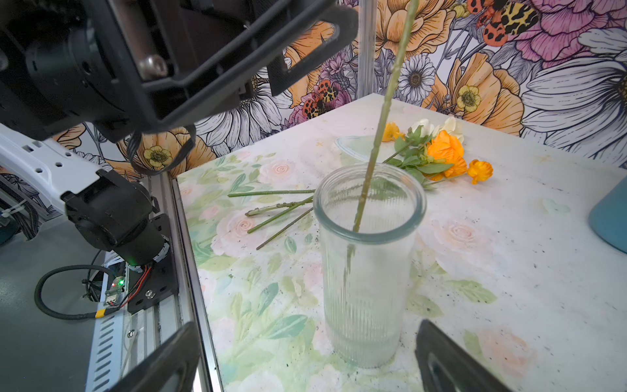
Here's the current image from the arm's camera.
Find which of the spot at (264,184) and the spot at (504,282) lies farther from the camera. spot at (264,184)
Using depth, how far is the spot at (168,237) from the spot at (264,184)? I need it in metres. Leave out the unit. 0.213
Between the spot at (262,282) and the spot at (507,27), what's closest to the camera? spot at (262,282)
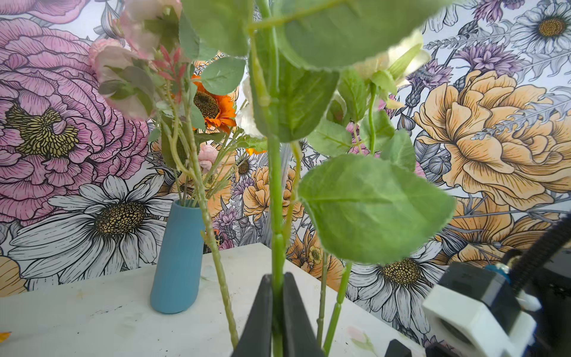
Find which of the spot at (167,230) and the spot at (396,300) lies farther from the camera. spot at (396,300)
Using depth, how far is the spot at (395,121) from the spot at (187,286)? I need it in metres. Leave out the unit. 0.738
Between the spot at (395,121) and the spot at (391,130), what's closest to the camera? spot at (391,130)
